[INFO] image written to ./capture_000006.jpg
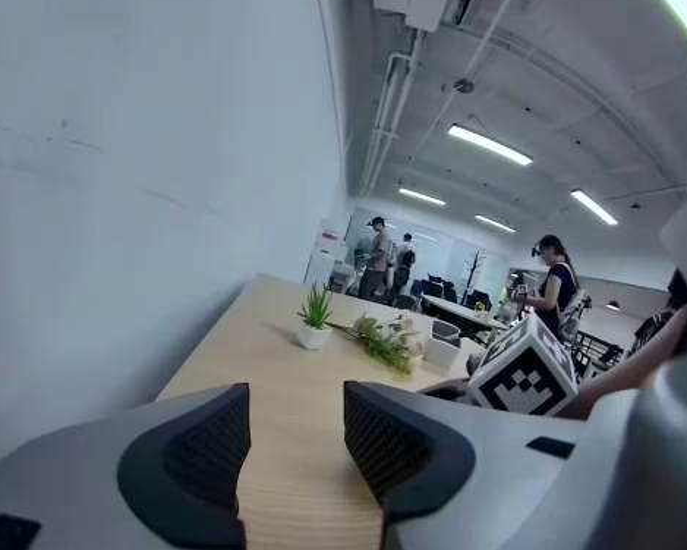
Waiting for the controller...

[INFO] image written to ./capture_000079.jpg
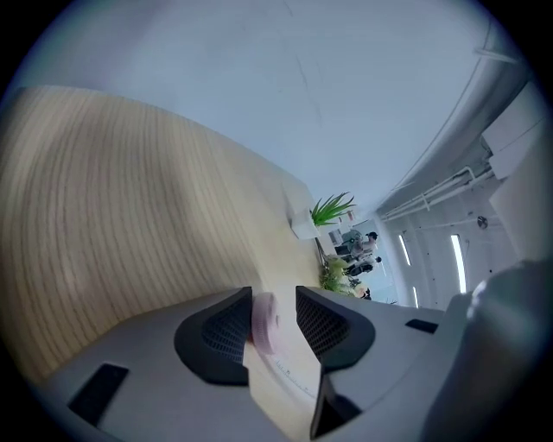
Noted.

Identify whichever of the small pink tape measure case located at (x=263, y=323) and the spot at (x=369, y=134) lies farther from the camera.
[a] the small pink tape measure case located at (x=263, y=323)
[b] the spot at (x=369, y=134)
[b]

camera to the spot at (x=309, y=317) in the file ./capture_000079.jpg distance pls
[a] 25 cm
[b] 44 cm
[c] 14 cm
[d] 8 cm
[d]

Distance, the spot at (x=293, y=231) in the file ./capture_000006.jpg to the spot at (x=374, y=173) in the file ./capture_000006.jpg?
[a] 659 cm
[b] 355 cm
[b]

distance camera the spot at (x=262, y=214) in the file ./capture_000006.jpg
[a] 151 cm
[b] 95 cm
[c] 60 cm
[b]

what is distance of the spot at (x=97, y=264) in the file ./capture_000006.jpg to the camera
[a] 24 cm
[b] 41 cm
[a]

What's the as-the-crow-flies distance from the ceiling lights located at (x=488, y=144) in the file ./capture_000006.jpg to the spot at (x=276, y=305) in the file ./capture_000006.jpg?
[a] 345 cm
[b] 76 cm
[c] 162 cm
[a]

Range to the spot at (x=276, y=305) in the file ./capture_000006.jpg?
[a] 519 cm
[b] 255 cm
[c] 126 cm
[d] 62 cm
[d]

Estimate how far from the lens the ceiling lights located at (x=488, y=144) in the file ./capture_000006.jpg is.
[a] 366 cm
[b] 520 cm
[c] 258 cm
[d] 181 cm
[c]

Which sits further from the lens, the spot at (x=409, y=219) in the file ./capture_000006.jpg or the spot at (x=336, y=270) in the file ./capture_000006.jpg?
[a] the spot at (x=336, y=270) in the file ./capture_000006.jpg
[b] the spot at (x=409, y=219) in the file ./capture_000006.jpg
[b]

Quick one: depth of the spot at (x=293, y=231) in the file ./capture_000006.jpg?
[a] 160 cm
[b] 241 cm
[a]

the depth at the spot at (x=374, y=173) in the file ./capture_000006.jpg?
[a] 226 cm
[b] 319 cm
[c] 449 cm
[c]

